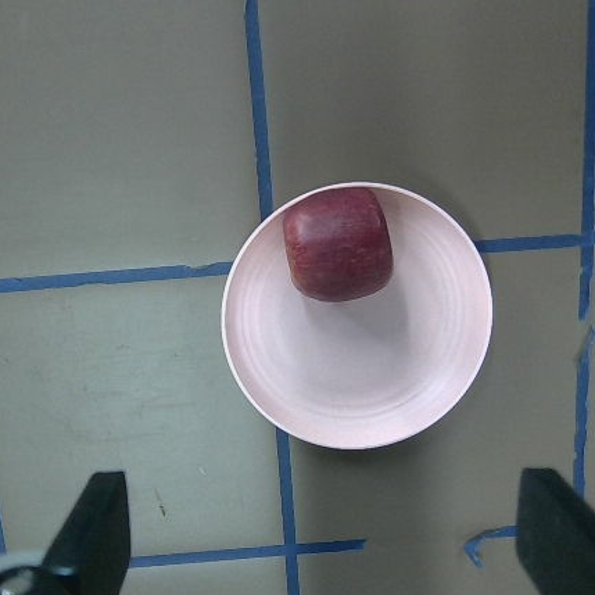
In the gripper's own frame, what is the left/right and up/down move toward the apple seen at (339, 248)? 22 millimetres to the right / 38 millimetres up
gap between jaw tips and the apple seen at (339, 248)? 260 millimetres
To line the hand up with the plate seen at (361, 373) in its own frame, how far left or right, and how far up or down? 47 millimetres to the right / 64 millimetres down
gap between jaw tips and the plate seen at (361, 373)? 343 millimetres
